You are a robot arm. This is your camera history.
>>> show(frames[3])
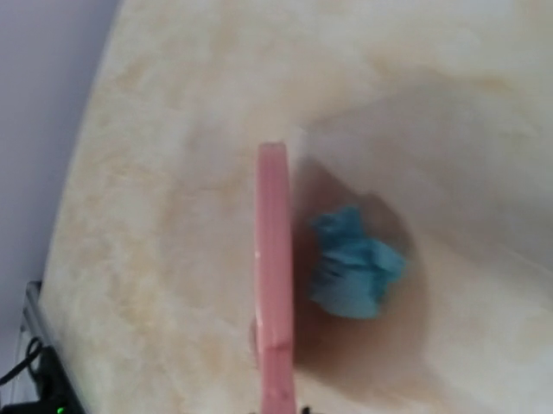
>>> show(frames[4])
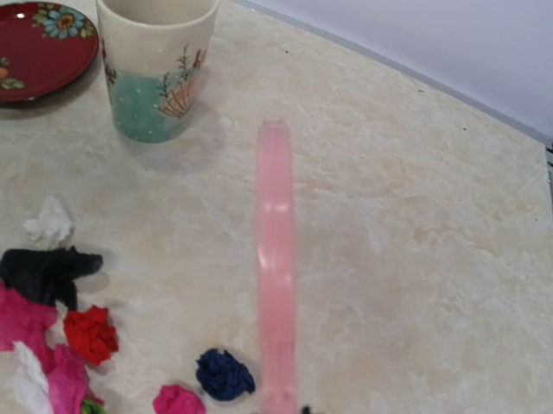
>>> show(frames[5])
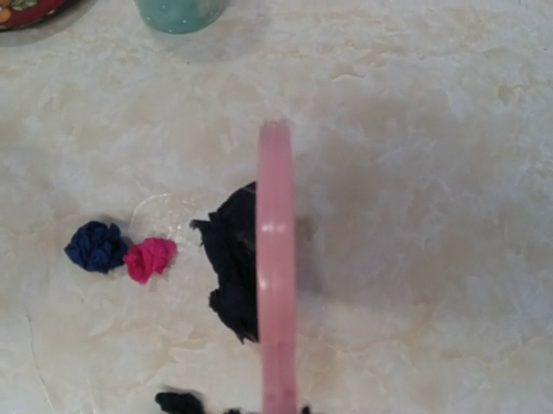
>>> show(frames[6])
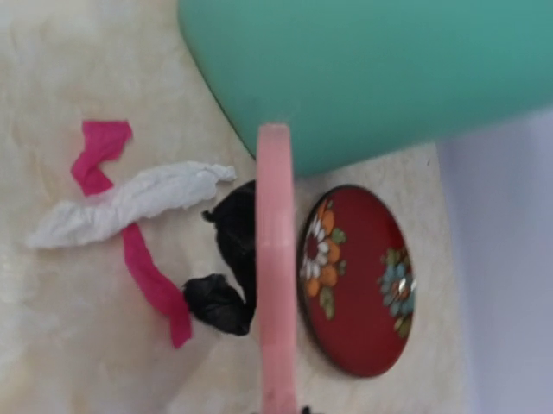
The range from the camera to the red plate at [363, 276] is 376mm.
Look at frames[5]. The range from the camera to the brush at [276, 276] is 117mm.
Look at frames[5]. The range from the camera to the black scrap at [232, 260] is 219mm.
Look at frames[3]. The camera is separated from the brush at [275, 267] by 111mm.
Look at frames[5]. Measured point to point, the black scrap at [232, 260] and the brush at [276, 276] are 105mm apart.
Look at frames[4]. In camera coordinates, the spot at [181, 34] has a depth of 289mm.
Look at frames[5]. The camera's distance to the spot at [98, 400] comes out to 265mm.
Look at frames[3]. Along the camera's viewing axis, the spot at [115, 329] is 353mm out.
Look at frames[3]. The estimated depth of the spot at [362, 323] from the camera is 189mm.
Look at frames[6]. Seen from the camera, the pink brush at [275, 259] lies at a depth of 110mm.
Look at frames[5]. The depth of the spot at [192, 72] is 331mm.
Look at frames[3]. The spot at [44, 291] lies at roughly 500mm from the camera.
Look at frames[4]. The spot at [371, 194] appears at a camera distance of 426mm.
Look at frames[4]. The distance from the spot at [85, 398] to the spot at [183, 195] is 183mm.
